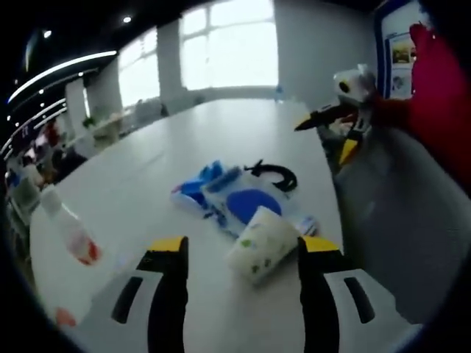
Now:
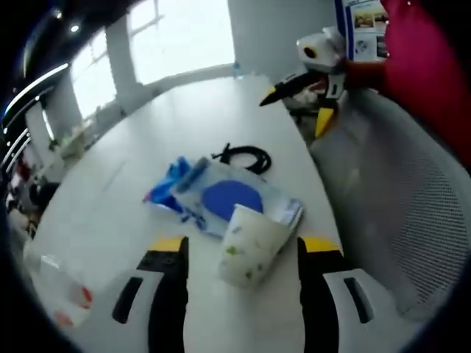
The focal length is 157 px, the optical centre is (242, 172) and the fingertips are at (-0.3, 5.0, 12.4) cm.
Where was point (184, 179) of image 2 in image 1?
[215, 181]
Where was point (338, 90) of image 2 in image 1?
[365, 124]
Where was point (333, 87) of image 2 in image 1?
[360, 121]
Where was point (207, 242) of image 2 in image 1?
[224, 239]
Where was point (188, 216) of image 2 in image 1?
[212, 213]
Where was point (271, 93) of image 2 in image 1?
[306, 120]
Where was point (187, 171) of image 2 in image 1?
[219, 175]
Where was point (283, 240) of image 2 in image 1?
[293, 244]
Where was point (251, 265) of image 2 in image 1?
[259, 260]
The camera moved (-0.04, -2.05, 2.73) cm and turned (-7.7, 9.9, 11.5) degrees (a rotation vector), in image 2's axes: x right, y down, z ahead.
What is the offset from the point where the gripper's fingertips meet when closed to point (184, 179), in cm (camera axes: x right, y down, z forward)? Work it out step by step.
Match in image 1: (215, 181)
Lens distortion: small
Without the rotation = (215, 181) rotated by (7.7, -9.9, -11.5) degrees = (186, 168)
Parallax in y = 168 - 179 = -11 px
Pixels from centre = 168 - 172 = -4 px
Depth = (focal length × move down - pixels from centre × move ahead) / parallax = (157 × (-2.05) - (-4) × 2.73) / (-11) = (-321.85 - (-10.92)) / (-11) = -310.93 / (-11) = 28.3 cm
Right of the camera ≈ -11.0 cm
Down from the camera ≈ 1.4 cm
Offset = (right, down, depth) - fingertips = (-11.0, 1.4, 28.3) - (-0.3, 5.0, 12.4) = (-10.7, -3.6, 15.9) cm
Between the fingers? no
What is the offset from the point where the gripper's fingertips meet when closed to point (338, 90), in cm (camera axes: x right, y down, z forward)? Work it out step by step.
Match in image 1: (365, 124)
Lens distortion: too large to triangulate
Depth ≈ 19.7 cm
Right of the camera ≈ 16.1 cm
Down from the camera ≈ -13.8 cm
Offset = (right, down, depth) - fingertips = (16.1, -13.8, 19.7) - (-0.3, 5.0, 12.4) = (16.4, -18.8, 7.3) cm
Between the fingers? no
